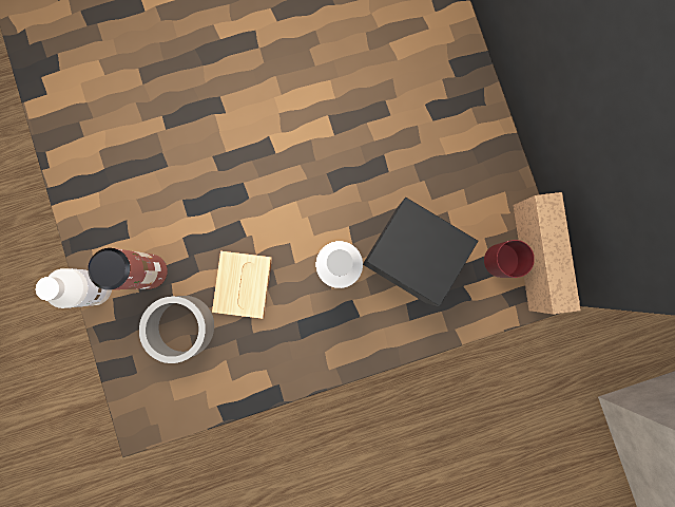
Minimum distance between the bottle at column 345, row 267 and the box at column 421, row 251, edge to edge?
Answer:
around 7 mm
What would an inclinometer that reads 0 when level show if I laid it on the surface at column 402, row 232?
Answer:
around 0 degrees
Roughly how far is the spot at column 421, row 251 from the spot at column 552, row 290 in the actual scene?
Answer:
around 189 mm
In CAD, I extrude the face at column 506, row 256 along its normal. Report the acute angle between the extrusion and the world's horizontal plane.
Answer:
around 90 degrees
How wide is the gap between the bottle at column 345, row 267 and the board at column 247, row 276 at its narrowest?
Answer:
around 75 mm
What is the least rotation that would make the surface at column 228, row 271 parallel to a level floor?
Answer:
around 0 degrees
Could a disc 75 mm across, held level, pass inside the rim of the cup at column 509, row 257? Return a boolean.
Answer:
false
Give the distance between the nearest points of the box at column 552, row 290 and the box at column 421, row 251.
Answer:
around 92 mm
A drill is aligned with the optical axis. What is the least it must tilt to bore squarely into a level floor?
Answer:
around 4 degrees
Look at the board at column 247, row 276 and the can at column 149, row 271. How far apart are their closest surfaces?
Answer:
around 79 mm
